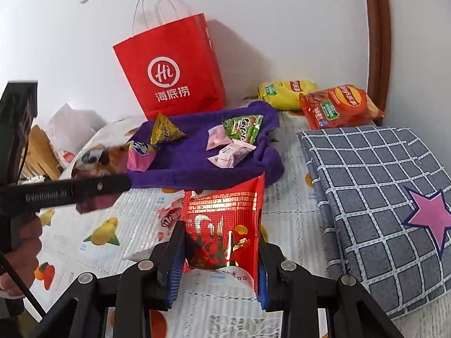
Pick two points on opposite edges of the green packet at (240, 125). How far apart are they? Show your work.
Real size ≈ 4.8 cm
Edge pixels: (237, 139), (243, 115)
Size in the image = √((243 - 237)² + (139 - 115)²) = 25 px
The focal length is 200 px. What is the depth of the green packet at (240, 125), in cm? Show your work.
Distance = focal length · real size / size in the image = 200 · 4.8 / 25 = 38.4 cm
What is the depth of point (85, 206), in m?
0.16
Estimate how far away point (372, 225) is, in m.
0.18
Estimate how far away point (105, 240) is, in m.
0.29
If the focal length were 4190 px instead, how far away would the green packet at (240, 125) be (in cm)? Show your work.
Distance = focal length · real size / size in the image = 4190 · 4.8 / 25 = 804.5 cm
